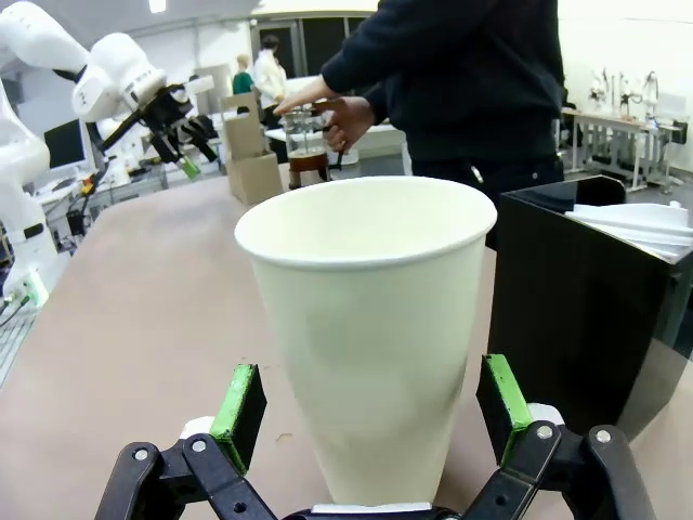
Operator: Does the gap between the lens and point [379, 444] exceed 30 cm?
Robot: No.
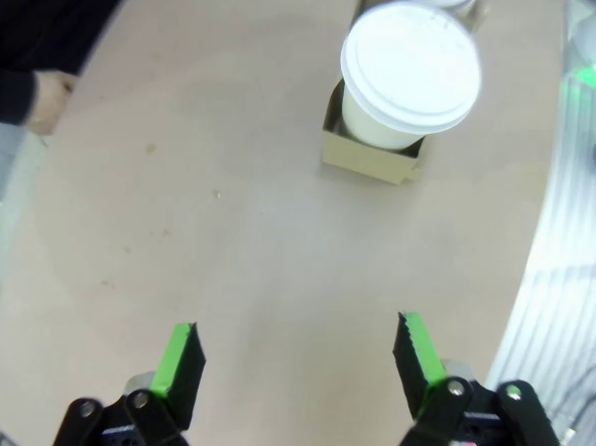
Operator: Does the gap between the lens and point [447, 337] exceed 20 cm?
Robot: Yes.
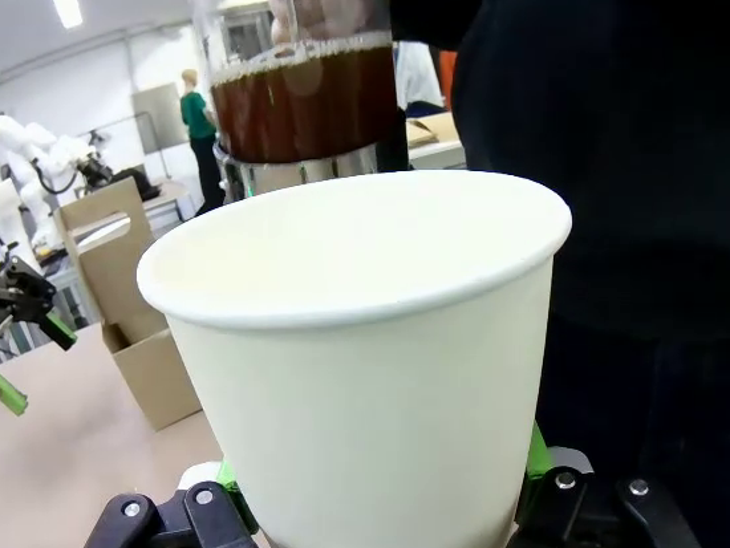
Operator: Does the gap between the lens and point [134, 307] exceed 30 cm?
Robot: Yes.
